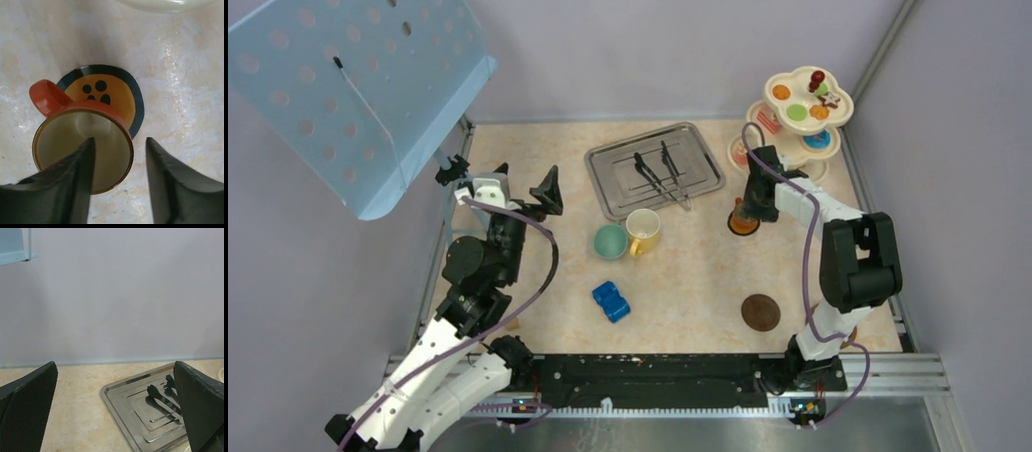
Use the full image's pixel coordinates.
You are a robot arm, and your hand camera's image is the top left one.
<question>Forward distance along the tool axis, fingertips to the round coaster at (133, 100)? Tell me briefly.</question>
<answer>Roughly 4.2cm ahead of the tips.</answer>
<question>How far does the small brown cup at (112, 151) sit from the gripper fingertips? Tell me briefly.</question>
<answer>Approximately 1.2cm.</answer>
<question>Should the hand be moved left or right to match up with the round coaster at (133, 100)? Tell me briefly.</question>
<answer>Easy: right.</answer>
